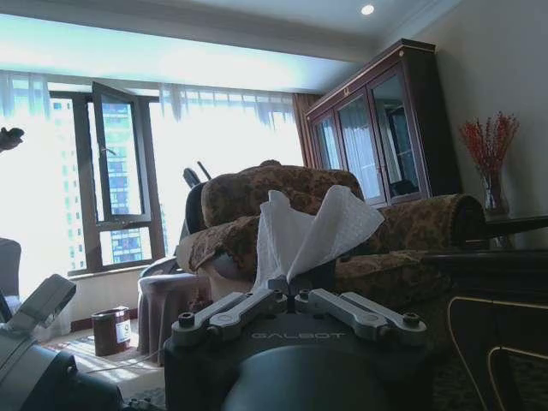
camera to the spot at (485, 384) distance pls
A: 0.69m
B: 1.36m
A
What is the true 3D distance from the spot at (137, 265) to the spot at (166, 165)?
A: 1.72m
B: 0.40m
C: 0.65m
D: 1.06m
D
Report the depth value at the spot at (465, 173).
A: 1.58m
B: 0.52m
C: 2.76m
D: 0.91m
C
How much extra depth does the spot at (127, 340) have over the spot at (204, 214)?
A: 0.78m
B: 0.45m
B
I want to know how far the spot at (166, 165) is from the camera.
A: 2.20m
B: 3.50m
B
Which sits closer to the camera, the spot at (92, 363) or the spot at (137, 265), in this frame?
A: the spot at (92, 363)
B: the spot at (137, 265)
A
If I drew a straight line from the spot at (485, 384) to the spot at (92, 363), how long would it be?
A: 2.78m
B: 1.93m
B
